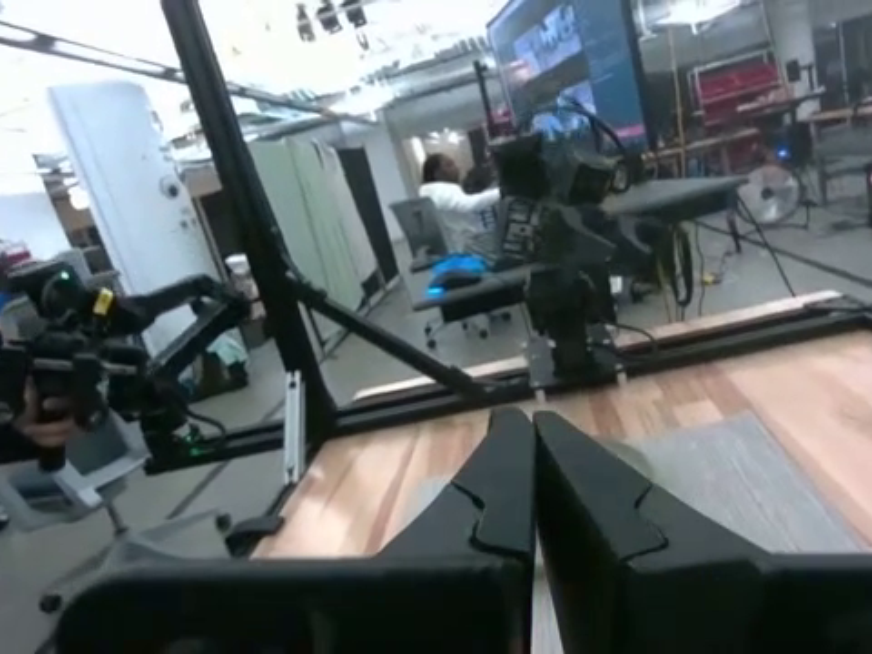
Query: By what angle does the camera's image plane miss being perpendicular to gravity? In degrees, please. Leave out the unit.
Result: 74
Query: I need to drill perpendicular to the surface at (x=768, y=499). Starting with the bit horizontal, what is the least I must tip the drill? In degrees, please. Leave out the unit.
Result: 88
